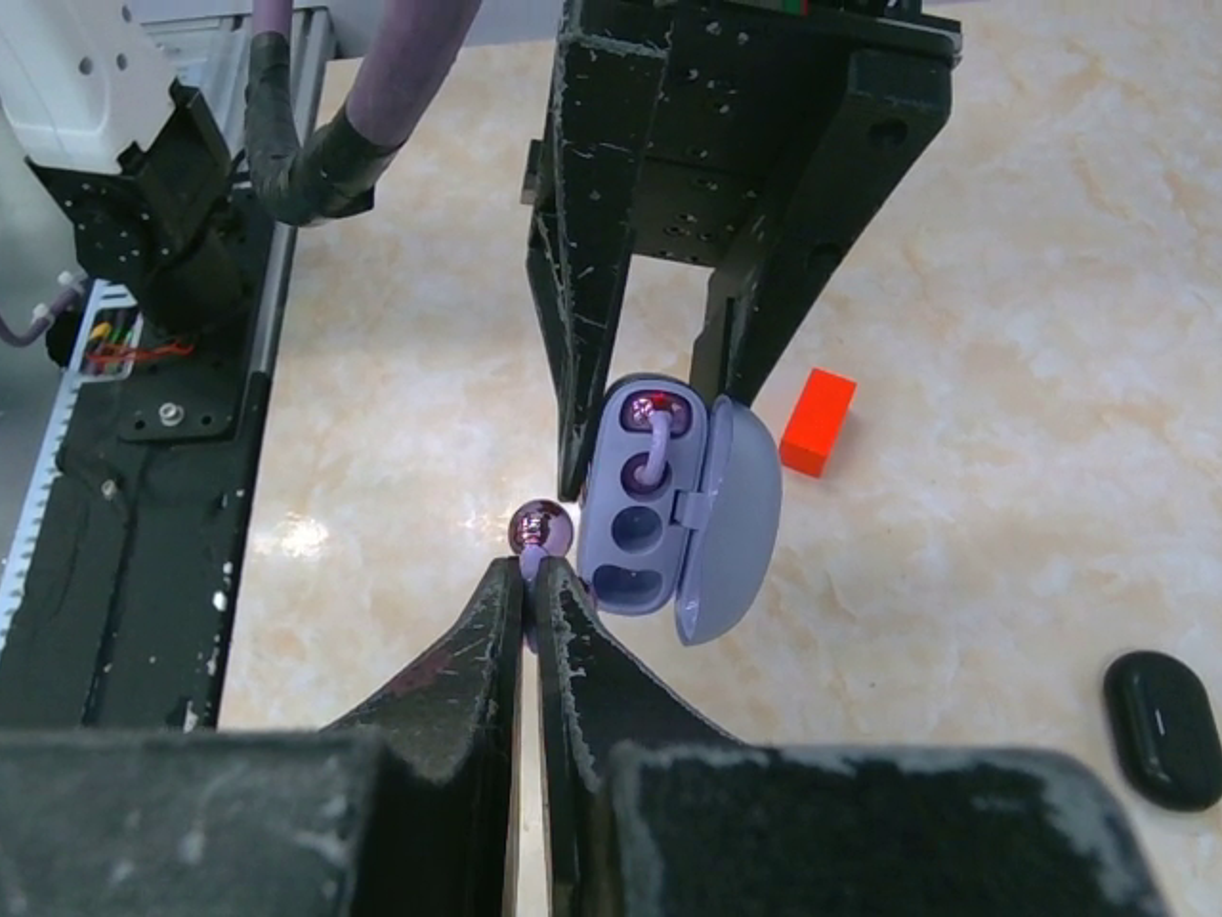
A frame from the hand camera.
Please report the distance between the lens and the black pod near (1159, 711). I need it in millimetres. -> 350 millimetres
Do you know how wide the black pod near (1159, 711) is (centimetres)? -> 4.0 centimetres
